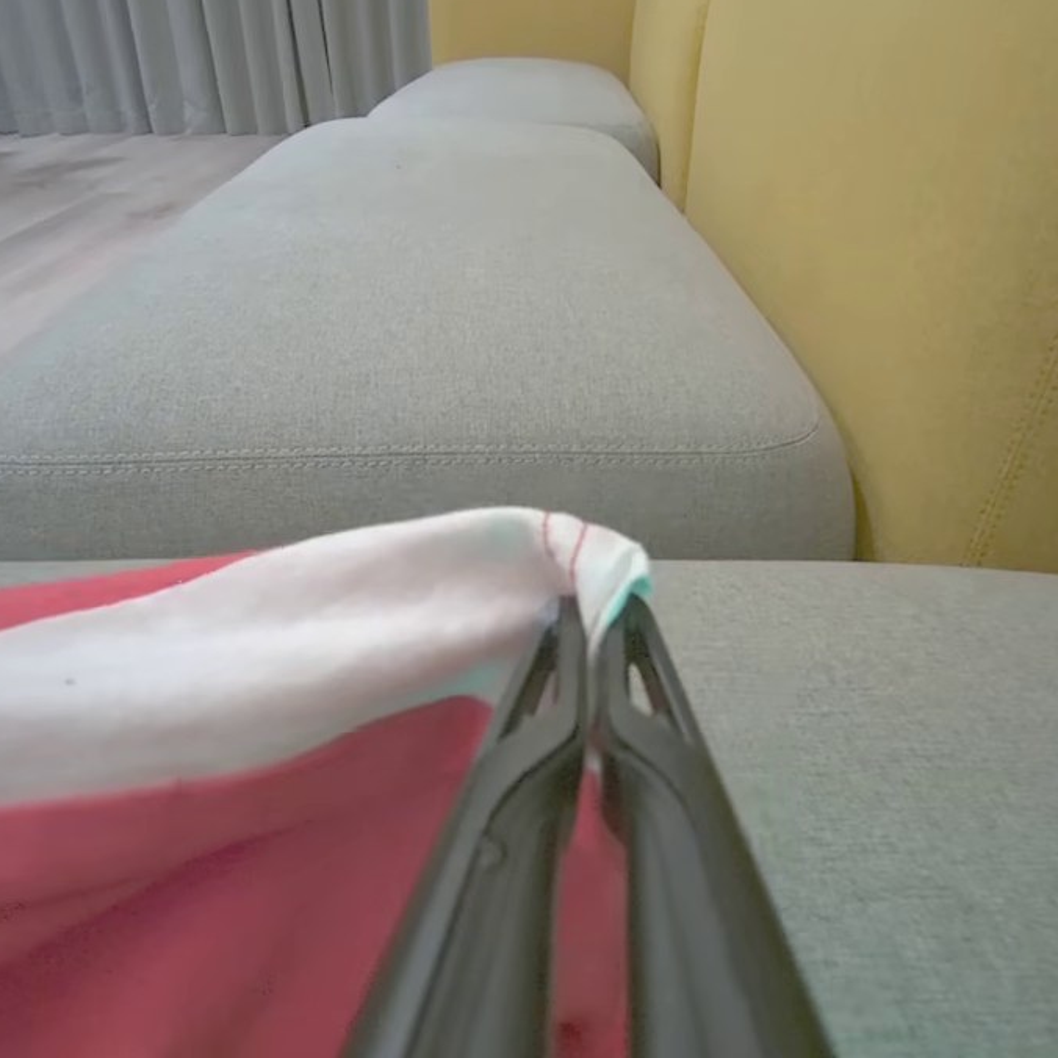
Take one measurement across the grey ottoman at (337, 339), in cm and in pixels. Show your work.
Real span ≈ 49.3 cm
Edges: (33, 340), (776, 339)
Span in the image = √((776 - 33)² + (340 - 339)²) = 743 px
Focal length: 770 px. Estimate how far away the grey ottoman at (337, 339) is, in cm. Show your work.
Distance from the camera = focal length · real span / span in the image = 770 · 49.3 / 743 = 51.1 cm
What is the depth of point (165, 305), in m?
0.506
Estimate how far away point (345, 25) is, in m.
2.943
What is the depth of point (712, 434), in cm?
45.0
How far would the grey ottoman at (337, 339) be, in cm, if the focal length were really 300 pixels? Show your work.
Distance from the camera = focal length · real span / span in the image = 300 · 49.3 / 743 = 19.9 cm
